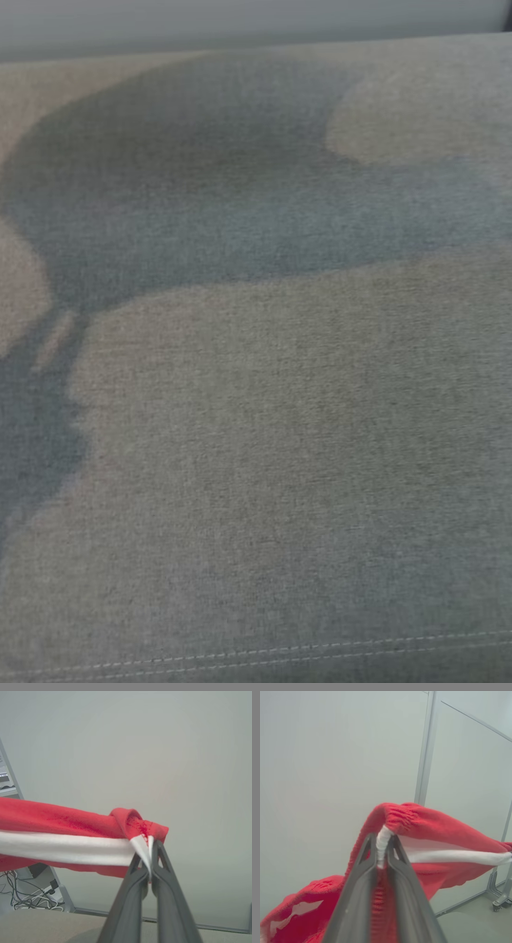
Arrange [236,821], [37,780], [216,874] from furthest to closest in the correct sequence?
[37,780] > [216,874] > [236,821]

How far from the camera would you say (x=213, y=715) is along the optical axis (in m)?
0.38

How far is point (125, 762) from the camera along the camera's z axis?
50.1 centimetres

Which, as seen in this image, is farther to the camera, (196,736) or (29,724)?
(29,724)

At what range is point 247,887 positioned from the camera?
1.572 feet

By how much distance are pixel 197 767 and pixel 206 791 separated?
6.7 centimetres

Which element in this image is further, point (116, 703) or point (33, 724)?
point (33, 724)

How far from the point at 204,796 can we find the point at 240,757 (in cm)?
12.1

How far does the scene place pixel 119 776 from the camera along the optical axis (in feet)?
1.71

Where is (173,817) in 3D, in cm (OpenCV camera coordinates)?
(13.8, 0.3, 49.9)

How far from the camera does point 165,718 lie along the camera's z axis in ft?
1.39

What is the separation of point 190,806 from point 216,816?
75mm

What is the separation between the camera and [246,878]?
47.1cm

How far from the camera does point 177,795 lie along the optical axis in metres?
0.47

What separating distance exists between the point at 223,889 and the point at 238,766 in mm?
387

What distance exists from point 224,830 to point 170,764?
235 mm

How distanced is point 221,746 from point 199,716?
0.09 meters

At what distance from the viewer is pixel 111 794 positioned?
55.1 cm

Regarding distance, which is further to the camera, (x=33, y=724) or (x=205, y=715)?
(x=33, y=724)

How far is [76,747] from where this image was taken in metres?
0.55

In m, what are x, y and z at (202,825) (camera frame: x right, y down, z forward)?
(0.218, 0.025, 0.474)

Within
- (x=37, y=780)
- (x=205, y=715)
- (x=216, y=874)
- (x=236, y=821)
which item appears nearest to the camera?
(x=205, y=715)

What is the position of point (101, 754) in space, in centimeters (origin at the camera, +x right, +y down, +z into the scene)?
(-6.8, -17.8, 52.2)
